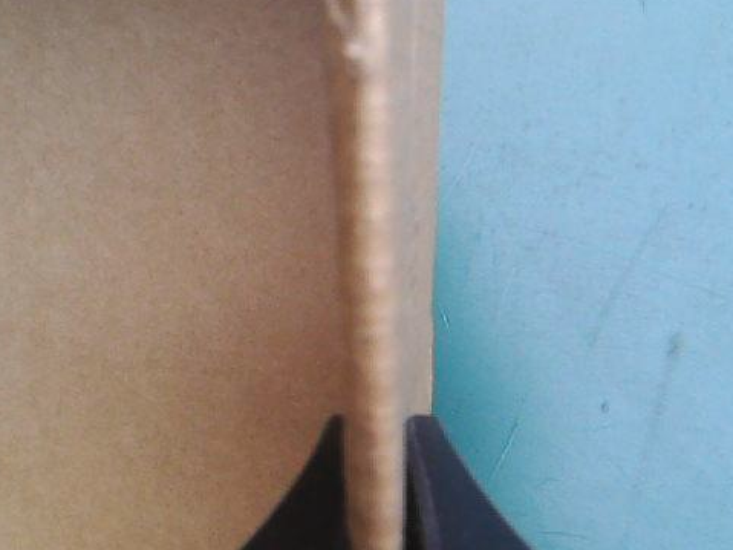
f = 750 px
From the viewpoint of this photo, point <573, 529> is 31.5cm away.
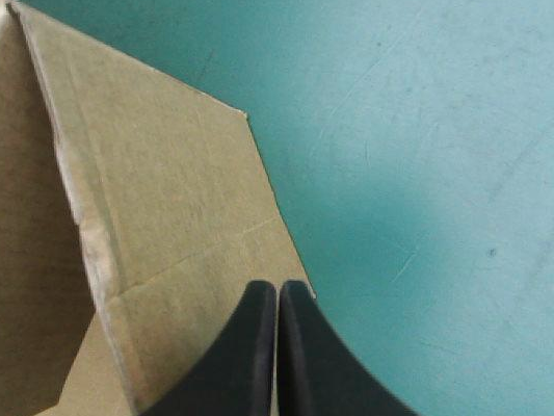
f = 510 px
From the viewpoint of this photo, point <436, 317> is 25.8cm away.
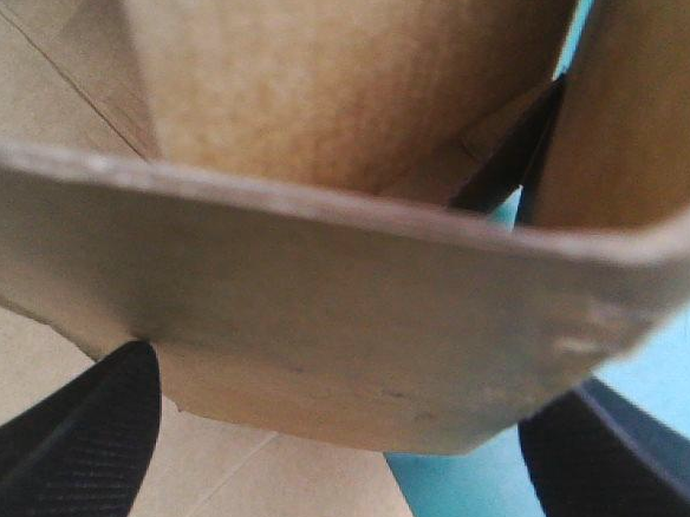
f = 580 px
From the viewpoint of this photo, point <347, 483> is 20.4cm away.
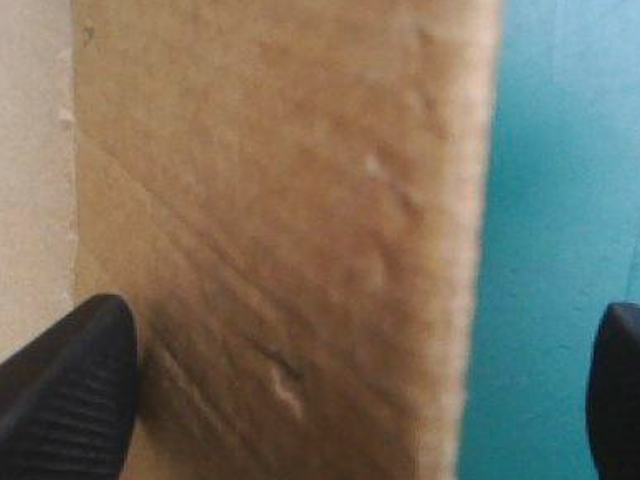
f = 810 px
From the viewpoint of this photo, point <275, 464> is 10.2cm away.
